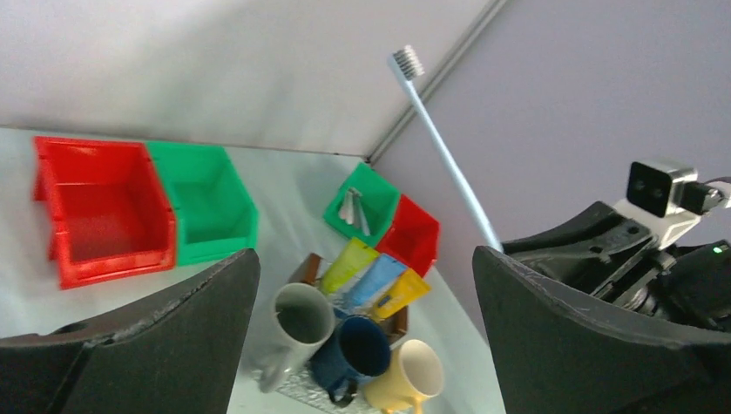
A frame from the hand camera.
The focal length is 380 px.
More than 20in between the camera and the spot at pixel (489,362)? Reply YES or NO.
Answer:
YES.
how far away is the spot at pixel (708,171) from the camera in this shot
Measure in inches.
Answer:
25.8in.
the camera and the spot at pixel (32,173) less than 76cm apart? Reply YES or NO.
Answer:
YES.
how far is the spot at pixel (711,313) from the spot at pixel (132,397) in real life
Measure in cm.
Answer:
38.8cm.
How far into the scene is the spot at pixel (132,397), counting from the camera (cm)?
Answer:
7.1cm.
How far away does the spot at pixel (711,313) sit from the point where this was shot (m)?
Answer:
0.290m.
